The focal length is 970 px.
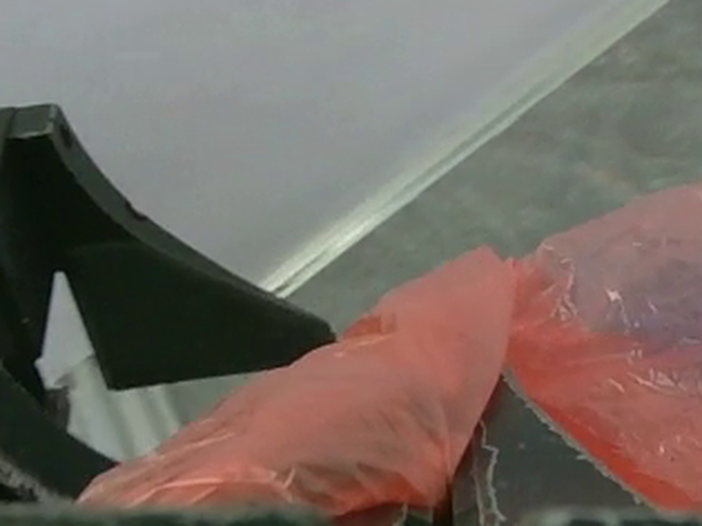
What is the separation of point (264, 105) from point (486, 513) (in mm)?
729

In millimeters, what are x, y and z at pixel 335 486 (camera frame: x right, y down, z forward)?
(-1, 19, 85)

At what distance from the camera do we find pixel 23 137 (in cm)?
27.9

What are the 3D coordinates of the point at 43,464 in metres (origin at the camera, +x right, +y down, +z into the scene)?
(-0.061, 0.041, 0.205)

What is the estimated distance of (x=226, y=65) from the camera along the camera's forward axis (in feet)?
2.46

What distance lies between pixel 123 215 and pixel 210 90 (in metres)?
0.47

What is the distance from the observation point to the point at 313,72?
78.6cm

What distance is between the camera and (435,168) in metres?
0.81

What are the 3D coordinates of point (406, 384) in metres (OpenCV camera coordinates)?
(0.007, 0.014, 0.110)

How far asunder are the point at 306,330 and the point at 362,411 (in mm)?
231

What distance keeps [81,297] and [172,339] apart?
0.03 m

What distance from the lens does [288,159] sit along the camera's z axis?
32.55 inches

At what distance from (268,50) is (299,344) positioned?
469 millimetres

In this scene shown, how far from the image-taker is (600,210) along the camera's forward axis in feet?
2.32

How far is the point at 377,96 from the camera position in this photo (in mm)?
828

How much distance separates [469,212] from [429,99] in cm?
13.1

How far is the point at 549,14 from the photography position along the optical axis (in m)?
0.83

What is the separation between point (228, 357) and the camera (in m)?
0.33
